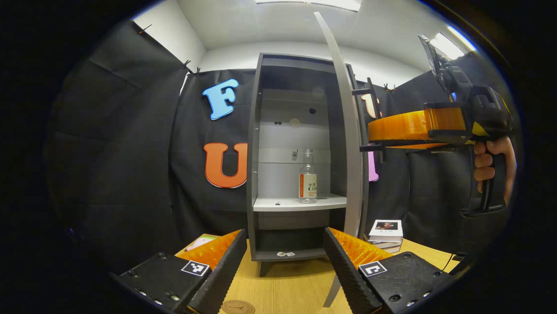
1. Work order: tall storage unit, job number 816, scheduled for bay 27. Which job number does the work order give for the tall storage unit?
The job number is 816.
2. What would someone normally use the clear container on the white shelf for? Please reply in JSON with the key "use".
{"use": "holding liquid"}
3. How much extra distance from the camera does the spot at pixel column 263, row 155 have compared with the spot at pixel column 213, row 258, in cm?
61.7cm
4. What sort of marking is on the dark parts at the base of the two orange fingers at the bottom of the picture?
Each has a square black-and-white marker, like a simple printed code.
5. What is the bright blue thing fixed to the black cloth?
It is a decorative letter F.
